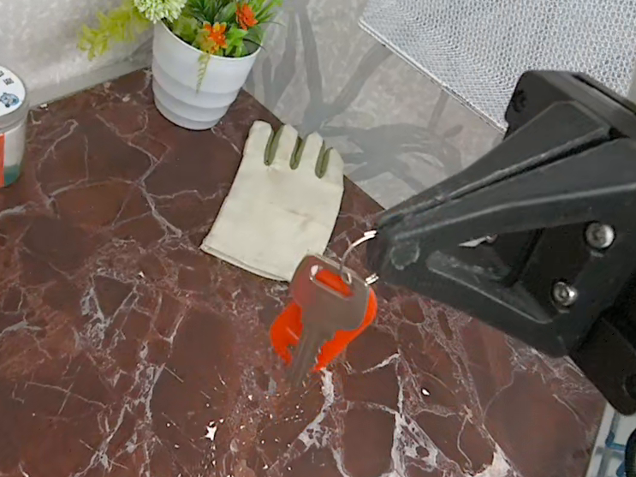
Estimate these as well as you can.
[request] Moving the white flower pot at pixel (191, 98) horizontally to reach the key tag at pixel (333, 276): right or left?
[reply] Right.
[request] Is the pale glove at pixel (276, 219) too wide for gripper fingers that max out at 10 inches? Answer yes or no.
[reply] No.
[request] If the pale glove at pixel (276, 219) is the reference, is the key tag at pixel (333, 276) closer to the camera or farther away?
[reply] Closer.
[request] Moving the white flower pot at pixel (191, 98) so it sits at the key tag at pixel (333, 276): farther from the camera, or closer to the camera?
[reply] Closer.
